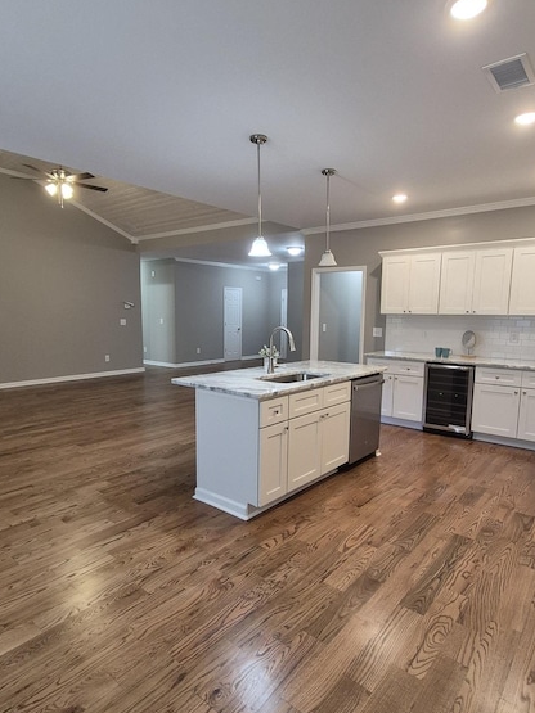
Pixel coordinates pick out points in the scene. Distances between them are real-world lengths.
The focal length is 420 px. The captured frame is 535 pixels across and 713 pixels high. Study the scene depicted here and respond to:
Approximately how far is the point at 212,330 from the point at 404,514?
866cm

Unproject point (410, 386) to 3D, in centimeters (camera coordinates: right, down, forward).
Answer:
(181, 39, 520)

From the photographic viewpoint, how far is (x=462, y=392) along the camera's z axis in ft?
15.8

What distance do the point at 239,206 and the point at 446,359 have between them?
10.7ft

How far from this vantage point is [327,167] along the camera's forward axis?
3994 millimetres

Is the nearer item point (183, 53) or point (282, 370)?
point (183, 53)

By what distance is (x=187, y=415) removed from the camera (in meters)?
5.91

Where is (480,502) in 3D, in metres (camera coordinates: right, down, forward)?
(1.66, 1.15, 3.17)

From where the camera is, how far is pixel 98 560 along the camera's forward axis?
2.42 metres

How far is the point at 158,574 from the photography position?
2.27 m

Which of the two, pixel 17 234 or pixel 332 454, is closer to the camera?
pixel 332 454

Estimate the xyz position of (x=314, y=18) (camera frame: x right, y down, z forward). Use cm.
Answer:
(22, -155, 202)

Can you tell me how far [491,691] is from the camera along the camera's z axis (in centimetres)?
154

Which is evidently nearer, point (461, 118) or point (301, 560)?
point (301, 560)

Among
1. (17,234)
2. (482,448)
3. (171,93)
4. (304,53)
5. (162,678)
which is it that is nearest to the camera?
(162,678)

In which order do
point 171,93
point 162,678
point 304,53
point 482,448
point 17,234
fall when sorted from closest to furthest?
point 162,678, point 304,53, point 171,93, point 482,448, point 17,234

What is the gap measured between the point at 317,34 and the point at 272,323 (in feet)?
35.9

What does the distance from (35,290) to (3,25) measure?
671 cm

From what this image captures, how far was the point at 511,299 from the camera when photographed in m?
4.64

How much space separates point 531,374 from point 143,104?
432 centimetres

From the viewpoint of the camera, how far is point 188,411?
6120mm

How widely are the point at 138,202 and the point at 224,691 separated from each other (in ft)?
24.2

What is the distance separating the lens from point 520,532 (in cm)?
273
